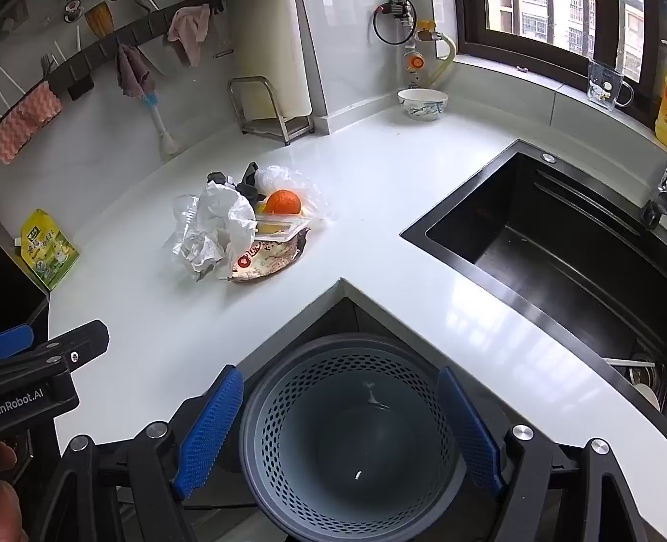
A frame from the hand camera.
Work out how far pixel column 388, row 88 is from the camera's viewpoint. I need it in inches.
Somewhere near 26.2 inches.

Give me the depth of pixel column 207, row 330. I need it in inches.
The depth is 12.8 inches.

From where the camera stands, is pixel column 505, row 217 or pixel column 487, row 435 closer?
It looks like pixel column 487, row 435 is nearer.

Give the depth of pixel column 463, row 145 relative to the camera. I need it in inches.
It's 20.3 inches away.

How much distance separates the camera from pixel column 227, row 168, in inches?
Around 23.6 inches.

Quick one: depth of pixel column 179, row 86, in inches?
The depth is 21.5 inches.

